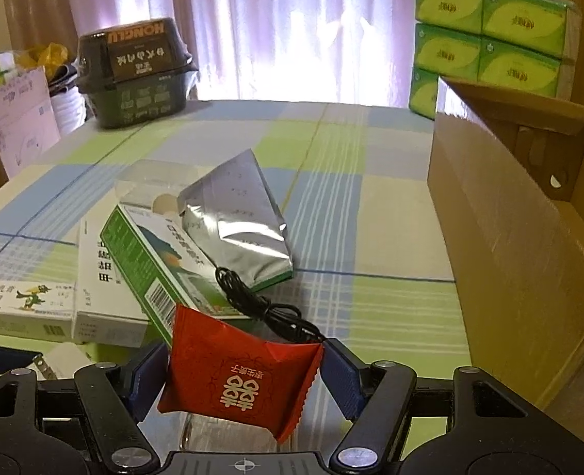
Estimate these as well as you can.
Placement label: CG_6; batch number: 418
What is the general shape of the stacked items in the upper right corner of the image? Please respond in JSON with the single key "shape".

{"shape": "rectangular"}

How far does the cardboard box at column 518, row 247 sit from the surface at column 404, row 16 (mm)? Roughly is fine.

1372 mm

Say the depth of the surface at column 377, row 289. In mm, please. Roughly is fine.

294 mm

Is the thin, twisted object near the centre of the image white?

No, it is not.

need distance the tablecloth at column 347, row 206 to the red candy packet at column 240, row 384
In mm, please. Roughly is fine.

283 mm

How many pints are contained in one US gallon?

Eight pints

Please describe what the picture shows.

A gripper holds a shiny red packet over a table with a striped cloth, on which there are several boxes, a silver packet and a large brown cardboard box.

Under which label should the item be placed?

CG_6

